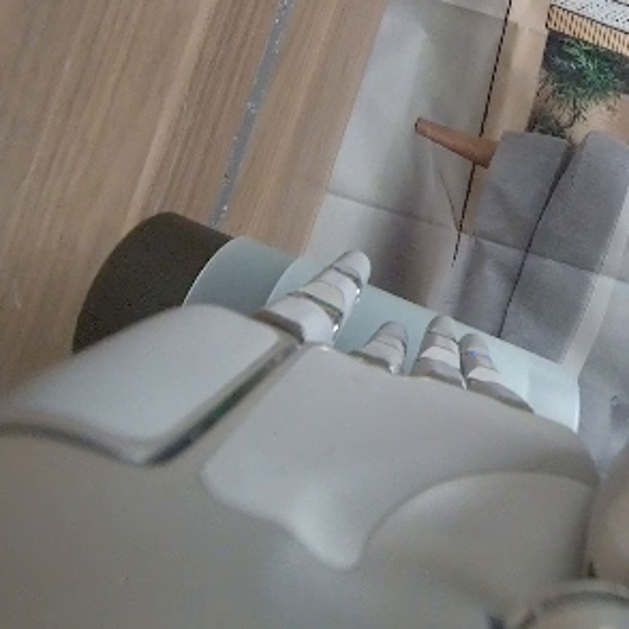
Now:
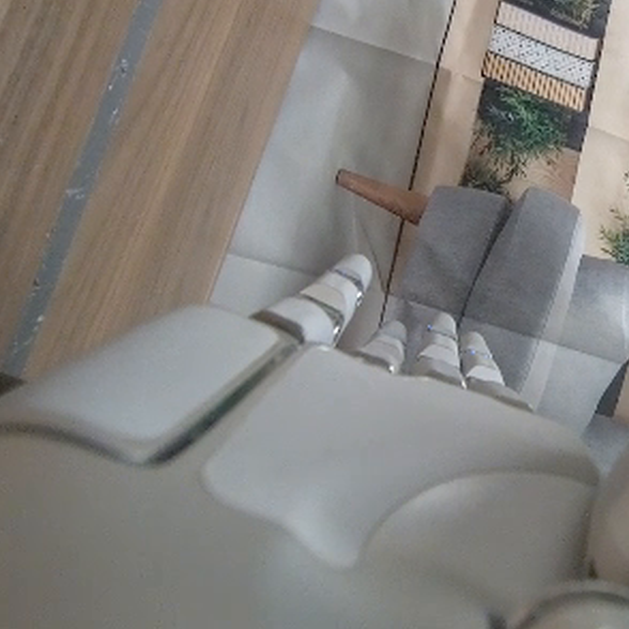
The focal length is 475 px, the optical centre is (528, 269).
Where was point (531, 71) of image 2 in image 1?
[592, 23]
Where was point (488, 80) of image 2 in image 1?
[552, 32]
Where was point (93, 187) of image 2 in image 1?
[261, 103]
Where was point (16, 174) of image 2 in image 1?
[227, 79]
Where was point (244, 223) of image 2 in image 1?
[339, 166]
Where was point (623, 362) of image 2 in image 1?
out of view
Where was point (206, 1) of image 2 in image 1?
out of view
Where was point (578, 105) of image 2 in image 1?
out of view
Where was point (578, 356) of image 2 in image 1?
out of view
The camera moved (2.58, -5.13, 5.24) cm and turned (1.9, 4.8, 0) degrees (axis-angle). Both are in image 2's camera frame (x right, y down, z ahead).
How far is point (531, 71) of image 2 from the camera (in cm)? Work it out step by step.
In image 1: (592, 23)
Lens distortion: small, but non-square pixels can throw off triangulation
Depth by eye ≈ 56.1 cm
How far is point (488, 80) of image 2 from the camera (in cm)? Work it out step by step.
In image 1: (552, 32)
Lens distortion: small, but non-square pixels can throw off triangulation
Depth by eye ≈ 54.6 cm
